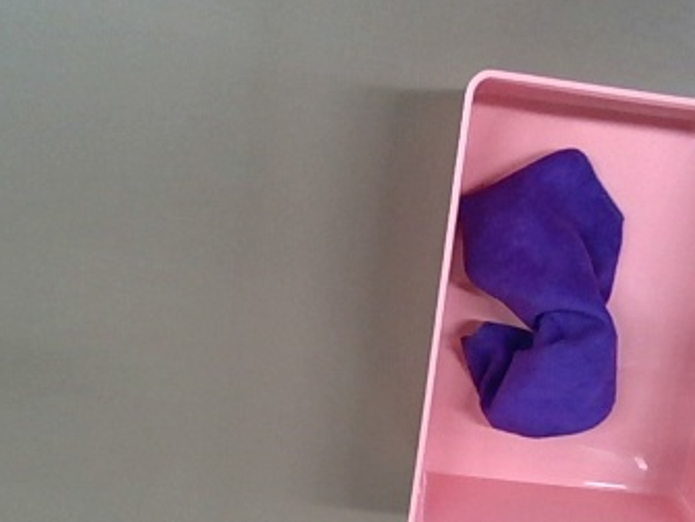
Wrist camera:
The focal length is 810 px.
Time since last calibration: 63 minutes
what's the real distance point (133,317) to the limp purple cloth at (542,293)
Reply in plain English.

I get 0.311 m.

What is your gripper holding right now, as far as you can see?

Nothing that can be seen.

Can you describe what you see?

A crumpled purple cloth lies inside a pink tray on a plain grey surface.

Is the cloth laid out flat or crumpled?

Crumpled and twisted.

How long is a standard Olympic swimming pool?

A standard Olympic swimming pool is 50 metres long.

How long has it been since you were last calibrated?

It has been 63 minutes since my last calibration.

